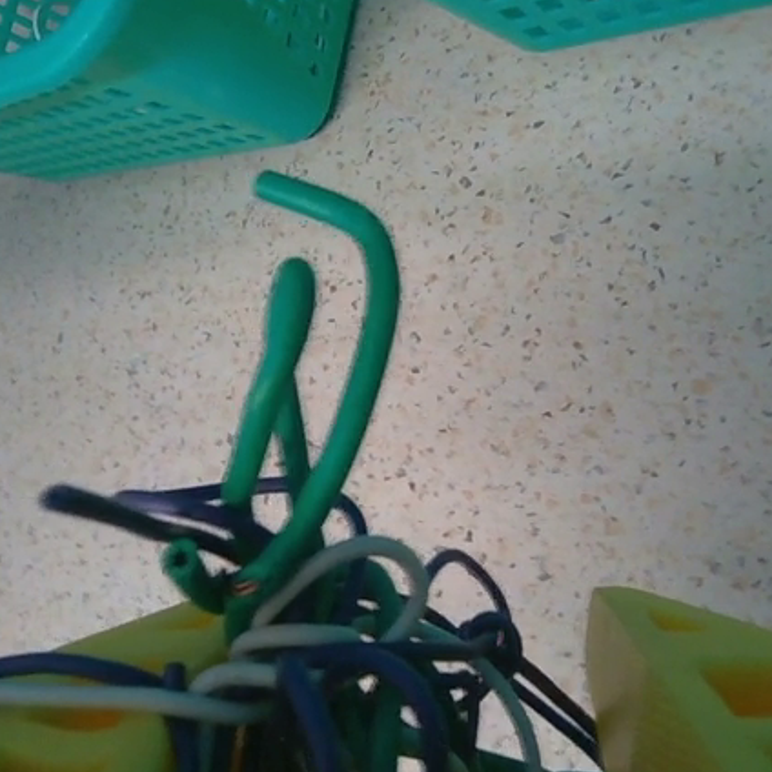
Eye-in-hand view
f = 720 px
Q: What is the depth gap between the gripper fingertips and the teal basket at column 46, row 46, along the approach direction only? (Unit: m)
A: 0.121
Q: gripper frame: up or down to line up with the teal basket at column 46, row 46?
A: up
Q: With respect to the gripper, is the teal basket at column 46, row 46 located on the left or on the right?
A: left
